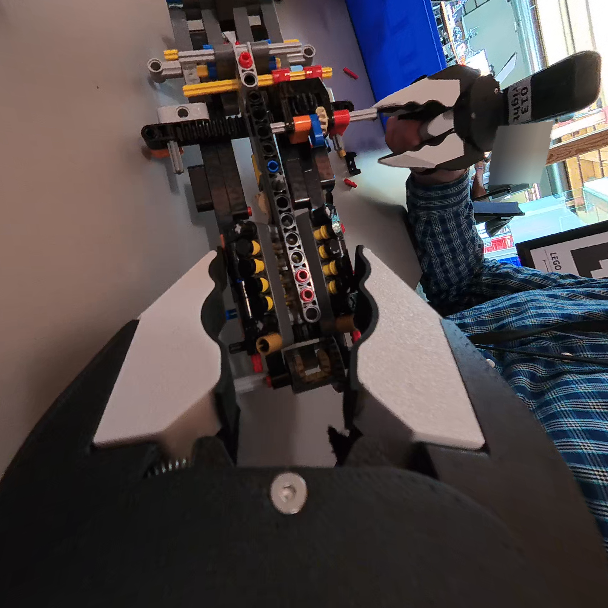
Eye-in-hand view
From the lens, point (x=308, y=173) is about 14.2 centimeters away.
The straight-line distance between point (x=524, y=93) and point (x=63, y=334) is 41.8 centimeters.
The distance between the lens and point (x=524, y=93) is 29.4 centimeters.
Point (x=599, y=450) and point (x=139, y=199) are 34.5 centimeters apart.
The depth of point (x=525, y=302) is 41.5 centimeters.
